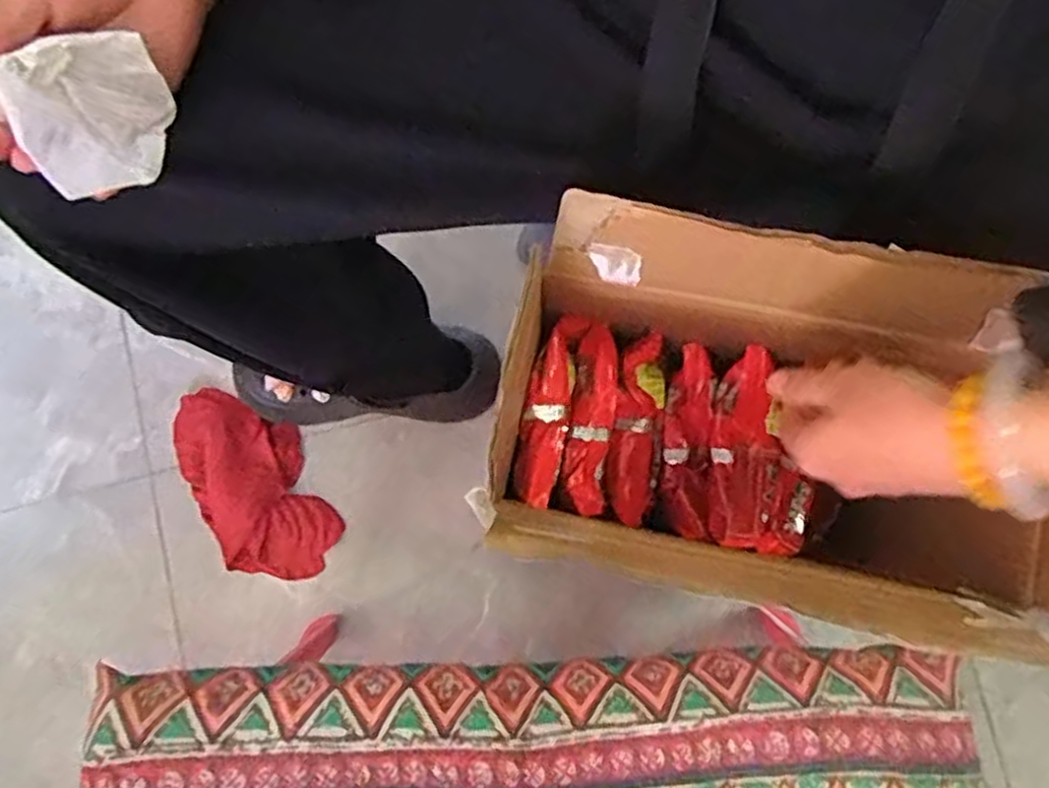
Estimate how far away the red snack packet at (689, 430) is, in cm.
57.7
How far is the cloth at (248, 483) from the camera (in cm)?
84.0
